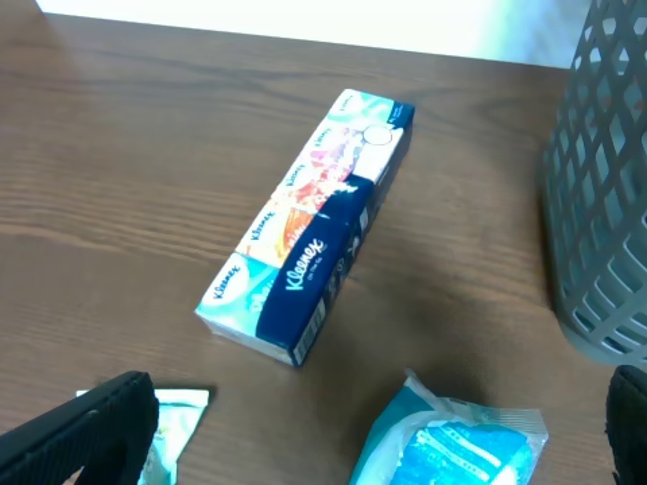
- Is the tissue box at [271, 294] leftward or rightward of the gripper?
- Left
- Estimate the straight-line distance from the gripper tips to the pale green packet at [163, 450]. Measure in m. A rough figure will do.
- About 0.04 m
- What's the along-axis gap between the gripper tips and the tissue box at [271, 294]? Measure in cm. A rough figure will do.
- About 19 cm
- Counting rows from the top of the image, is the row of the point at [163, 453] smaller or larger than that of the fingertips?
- Larger
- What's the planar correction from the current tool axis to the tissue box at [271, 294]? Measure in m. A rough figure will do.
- 0.06 m to the left, 0.09 m down
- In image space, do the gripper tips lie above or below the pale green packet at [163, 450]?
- Above
